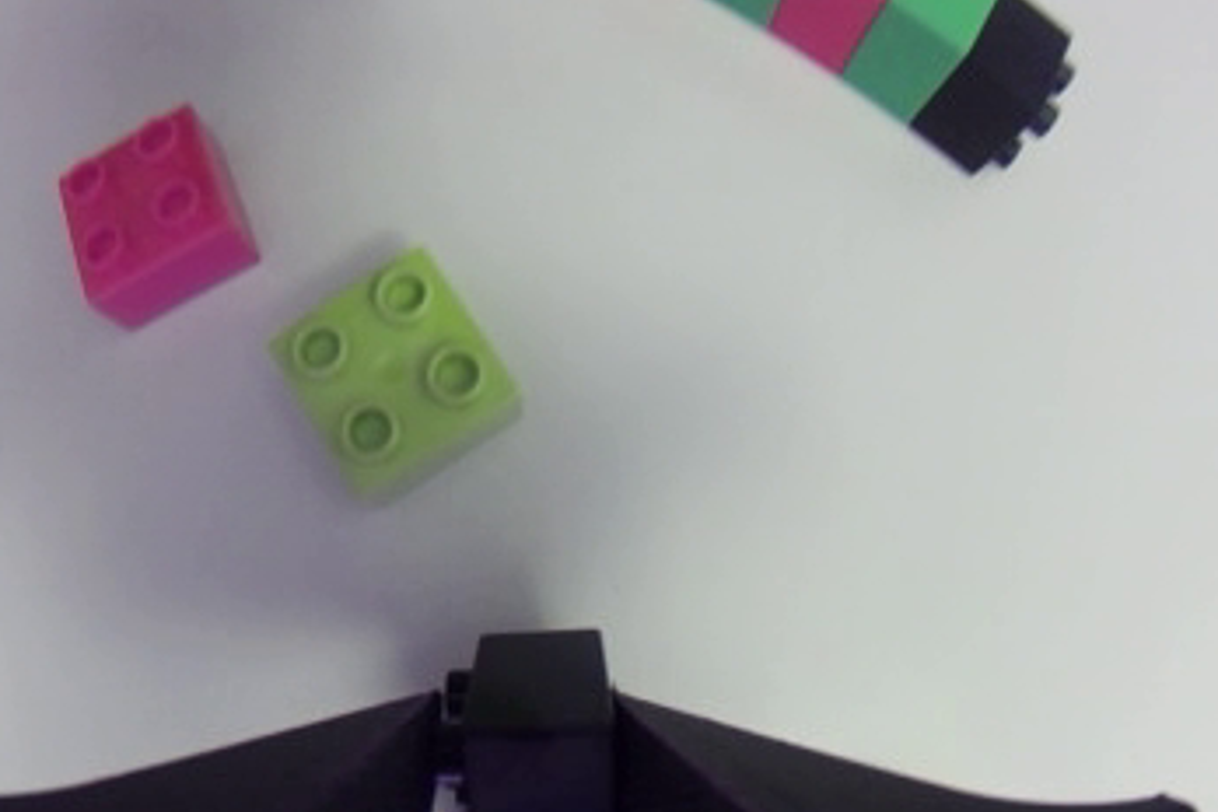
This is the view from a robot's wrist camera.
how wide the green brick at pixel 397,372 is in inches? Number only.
1.2
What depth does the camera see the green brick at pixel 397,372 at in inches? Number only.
5.0
